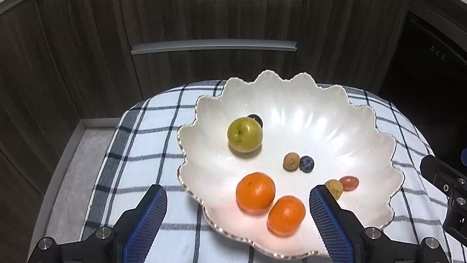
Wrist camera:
> To push the blueberry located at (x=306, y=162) off the nearer of the photo's left and right edges, which side of it do I poke, right or left?
[A] right
[B] left
B
> If the camera pans steadily, which direction, right or left, makes the blueberry drop out of view soonest?
[A] left
[B] right
A
> Say someone nudges the white scalloped bowl located at (x=306, y=119) straight toward the middle of the picture. Would it slide left or right?
[A] left
[B] right
A
